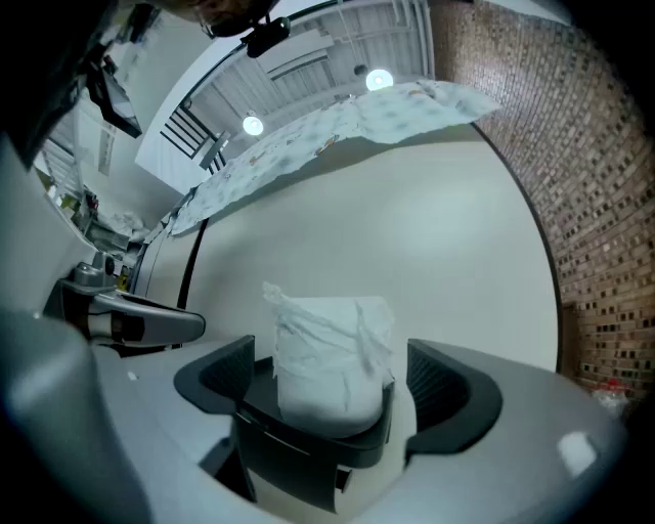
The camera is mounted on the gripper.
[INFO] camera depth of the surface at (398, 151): 0.236 m
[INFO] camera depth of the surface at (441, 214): 0.173 m
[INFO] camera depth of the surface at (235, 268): 0.322 m
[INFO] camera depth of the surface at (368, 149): 0.266 m
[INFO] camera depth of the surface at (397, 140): 0.233 m
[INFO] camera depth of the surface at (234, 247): 0.354 m
